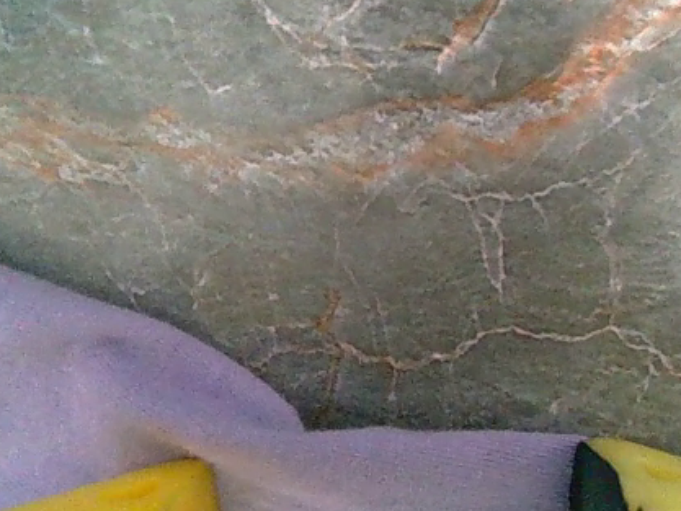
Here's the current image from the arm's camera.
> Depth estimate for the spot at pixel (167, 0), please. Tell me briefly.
I'd say 7.9 cm.
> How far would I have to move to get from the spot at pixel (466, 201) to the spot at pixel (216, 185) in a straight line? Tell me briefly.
Straight line: 3.3 cm.
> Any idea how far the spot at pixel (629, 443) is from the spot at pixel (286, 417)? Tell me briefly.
Roughly 4.8 cm in a straight line.
